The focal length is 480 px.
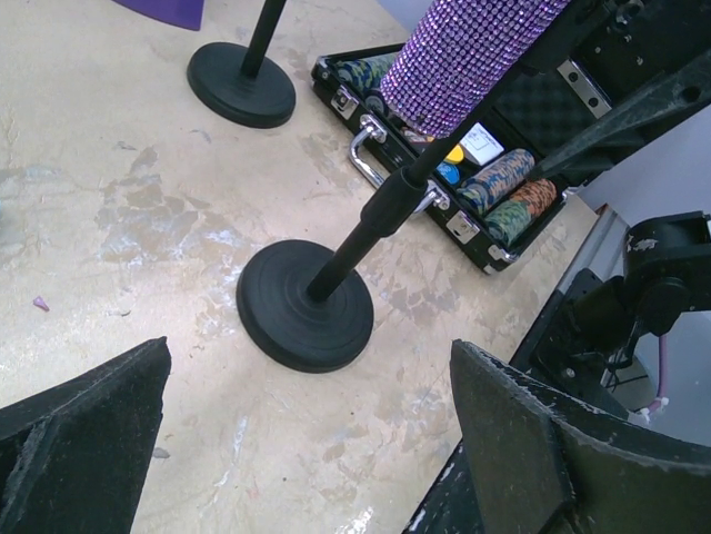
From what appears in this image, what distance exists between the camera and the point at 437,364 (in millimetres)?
405

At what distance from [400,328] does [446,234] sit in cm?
14.8

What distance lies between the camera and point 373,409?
35.0 cm

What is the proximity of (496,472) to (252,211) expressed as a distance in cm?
32.6

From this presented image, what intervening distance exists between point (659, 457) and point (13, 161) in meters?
0.39

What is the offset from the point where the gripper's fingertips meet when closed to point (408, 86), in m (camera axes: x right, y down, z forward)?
(0.034, -0.094, 0.034)

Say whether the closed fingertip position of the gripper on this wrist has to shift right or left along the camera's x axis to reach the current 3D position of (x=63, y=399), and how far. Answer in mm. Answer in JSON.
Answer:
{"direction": "left", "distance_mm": 43}

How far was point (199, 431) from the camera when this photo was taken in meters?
0.28

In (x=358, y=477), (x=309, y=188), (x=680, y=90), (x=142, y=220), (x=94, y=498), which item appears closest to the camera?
(x=94, y=498)

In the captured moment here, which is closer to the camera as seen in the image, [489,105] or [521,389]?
[521,389]

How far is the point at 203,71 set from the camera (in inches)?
17.36

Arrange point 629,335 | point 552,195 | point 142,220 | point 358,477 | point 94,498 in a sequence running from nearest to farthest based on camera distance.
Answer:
point 94,498, point 358,477, point 142,220, point 629,335, point 552,195

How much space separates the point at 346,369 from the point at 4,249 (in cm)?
23.9

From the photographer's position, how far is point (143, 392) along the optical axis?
4.83 inches

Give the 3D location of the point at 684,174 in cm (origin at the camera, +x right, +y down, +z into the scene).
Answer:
(44.7, -12.6, 66.3)

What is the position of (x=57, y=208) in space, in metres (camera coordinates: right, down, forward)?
(-0.203, -0.040, 0.314)

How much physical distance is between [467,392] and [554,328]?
1.322ft

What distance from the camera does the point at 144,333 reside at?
0.30 m

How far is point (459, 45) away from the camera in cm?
16.7

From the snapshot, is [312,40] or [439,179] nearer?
[439,179]

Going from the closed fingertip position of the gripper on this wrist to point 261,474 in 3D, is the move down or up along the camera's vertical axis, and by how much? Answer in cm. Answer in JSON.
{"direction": "down", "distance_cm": 10.0}

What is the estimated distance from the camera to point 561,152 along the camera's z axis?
9.67 inches

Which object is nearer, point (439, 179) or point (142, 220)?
point (142, 220)

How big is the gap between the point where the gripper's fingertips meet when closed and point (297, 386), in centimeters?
19.3

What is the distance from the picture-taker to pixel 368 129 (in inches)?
19.44

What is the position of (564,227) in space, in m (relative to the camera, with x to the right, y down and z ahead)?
(0.280, -0.053, 0.650)

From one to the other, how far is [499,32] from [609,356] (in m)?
0.43
